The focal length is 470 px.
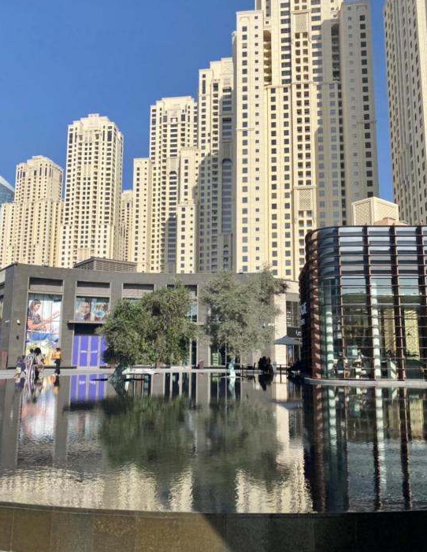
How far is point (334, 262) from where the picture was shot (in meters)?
32.9

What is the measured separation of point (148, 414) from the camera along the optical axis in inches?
598

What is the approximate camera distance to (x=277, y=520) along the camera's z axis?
4.89m

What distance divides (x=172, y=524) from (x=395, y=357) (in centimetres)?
2984

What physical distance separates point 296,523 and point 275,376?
130ft

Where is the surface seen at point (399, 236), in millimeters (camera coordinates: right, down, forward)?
(12746, -2683, 32504)

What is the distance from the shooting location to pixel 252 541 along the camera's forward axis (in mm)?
4860

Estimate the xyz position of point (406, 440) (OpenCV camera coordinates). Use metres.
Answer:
(4.50, 3.85, 11.02)

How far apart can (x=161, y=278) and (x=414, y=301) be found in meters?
37.2

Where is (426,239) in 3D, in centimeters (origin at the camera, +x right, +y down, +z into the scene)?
(1445, -245, 3224)

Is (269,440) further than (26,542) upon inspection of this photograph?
Yes

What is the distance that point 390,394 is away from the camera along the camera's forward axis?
79.3 feet

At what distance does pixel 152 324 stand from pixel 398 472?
27092mm

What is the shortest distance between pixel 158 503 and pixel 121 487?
41.7 inches

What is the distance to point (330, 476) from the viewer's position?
7.50 m

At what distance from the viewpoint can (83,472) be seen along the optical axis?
7.43 meters

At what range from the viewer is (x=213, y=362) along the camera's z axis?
64.1 metres

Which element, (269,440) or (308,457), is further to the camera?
(269,440)

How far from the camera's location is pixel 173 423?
13287mm

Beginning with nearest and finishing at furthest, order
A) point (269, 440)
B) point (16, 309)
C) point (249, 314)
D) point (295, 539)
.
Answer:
point (295, 539) < point (269, 440) < point (249, 314) < point (16, 309)

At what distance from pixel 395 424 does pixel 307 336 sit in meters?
23.7

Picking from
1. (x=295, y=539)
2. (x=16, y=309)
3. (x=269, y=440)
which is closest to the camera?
(x=295, y=539)
